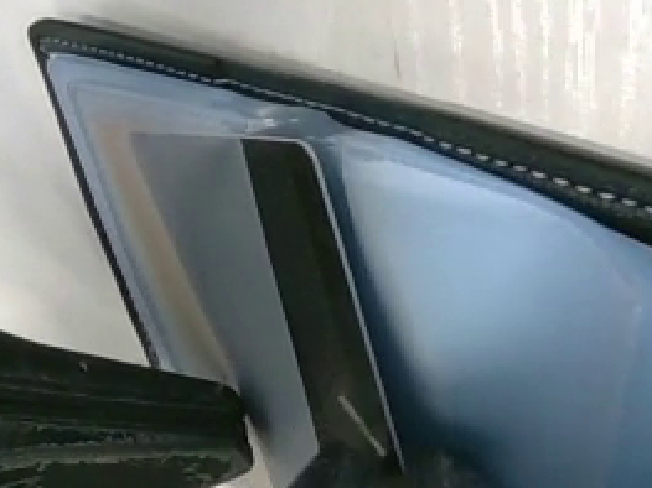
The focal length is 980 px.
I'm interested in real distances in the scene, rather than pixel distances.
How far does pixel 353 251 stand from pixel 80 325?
0.512ft

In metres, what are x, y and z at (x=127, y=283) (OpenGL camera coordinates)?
(-0.041, -0.009, -0.210)

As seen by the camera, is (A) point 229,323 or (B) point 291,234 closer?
(B) point 291,234

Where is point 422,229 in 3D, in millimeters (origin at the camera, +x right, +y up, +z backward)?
(13, 2, -125)

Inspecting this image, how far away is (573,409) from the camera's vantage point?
11.5cm

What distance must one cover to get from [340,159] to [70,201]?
4.89 inches

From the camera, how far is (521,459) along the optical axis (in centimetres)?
12.7

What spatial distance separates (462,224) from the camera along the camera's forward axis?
0.12 metres

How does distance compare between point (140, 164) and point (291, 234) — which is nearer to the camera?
point (291, 234)

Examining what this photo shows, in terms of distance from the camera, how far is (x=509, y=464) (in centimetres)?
12.9

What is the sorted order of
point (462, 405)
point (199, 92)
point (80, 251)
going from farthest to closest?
1. point (80, 251)
2. point (199, 92)
3. point (462, 405)

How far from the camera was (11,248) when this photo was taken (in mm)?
298

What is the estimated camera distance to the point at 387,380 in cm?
14.5

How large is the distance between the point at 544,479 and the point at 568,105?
50 millimetres

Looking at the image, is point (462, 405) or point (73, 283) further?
point (73, 283)

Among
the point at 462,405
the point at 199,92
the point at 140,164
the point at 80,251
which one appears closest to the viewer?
the point at 462,405

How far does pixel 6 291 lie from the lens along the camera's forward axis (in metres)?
0.32

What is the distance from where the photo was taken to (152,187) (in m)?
0.18

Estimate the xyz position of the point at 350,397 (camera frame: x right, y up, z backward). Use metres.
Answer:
(0.004, -0.025, -0.154)

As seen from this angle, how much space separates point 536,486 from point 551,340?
0.02 metres

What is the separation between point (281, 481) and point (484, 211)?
9.6cm

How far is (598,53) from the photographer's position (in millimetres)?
98

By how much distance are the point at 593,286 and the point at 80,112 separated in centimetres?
11.5
